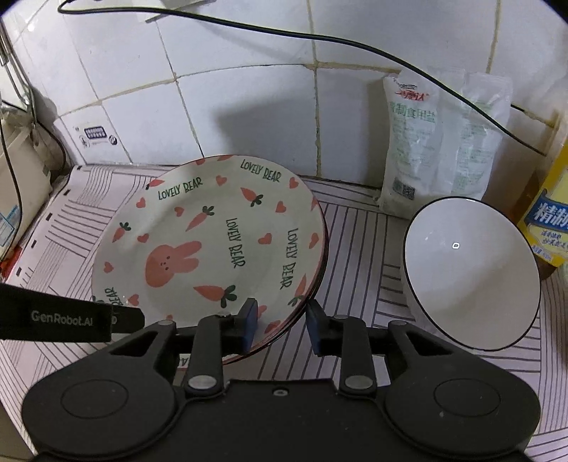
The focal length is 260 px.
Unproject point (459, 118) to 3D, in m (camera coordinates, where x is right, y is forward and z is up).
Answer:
(0.132, 0.143, 0.094)

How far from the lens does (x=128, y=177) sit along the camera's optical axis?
0.341m

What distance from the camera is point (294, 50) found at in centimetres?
17.9

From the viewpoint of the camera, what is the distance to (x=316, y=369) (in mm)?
176

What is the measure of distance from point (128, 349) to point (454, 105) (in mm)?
233

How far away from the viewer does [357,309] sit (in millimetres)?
197

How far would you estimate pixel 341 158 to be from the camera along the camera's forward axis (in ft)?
0.858

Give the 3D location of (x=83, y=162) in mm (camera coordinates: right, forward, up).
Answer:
(-391, 404, 168)

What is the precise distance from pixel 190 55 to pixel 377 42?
174mm

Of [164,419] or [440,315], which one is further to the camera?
[440,315]

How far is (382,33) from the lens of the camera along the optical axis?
141mm

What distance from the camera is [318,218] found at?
0.566 ft

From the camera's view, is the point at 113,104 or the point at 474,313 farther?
the point at 113,104

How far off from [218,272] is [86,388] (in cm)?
16.1

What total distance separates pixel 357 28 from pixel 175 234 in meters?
0.238

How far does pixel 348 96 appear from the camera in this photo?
0.664 feet

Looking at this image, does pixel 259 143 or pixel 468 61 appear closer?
pixel 468 61
